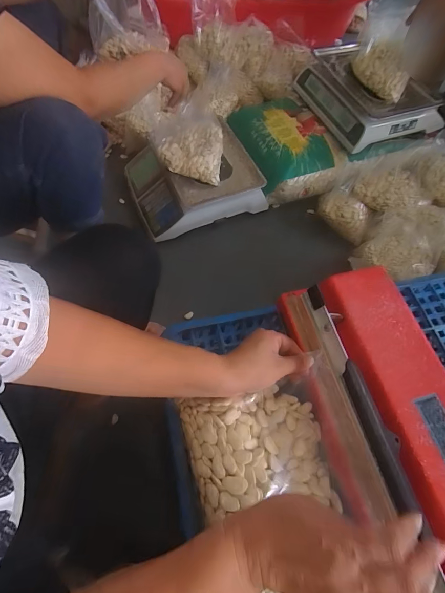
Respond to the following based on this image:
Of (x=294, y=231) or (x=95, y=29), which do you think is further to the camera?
(x=294, y=231)

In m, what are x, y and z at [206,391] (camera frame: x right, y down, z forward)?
(-0.018, 0.105, 0.358)

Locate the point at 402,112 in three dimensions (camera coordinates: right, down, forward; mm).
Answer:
(485, -497, 869)

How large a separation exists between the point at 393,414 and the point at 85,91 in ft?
2.11

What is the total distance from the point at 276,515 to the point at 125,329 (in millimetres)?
221

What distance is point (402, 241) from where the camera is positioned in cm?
83.8

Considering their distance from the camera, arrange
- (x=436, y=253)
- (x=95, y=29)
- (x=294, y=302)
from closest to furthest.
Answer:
(x=294, y=302), (x=95, y=29), (x=436, y=253)

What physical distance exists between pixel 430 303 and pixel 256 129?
709 millimetres

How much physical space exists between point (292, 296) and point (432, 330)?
23.5cm

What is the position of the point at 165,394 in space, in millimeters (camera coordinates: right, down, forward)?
(-64, 108, 358)

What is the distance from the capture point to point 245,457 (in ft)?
1.18

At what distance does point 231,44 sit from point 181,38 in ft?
0.59

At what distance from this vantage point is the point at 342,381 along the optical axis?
37.7cm

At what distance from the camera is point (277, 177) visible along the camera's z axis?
91.3 centimetres

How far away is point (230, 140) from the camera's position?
3.063 feet

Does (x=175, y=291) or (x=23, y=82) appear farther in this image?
(x=175, y=291)

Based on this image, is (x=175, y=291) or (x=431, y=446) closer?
(x=431, y=446)

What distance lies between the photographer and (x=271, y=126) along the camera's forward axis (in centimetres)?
95.5

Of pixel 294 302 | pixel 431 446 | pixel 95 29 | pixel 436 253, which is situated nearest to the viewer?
pixel 431 446

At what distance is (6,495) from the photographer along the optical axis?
0.827 feet

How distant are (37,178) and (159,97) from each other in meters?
0.72

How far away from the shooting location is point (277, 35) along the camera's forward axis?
1097mm

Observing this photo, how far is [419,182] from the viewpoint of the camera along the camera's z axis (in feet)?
3.16
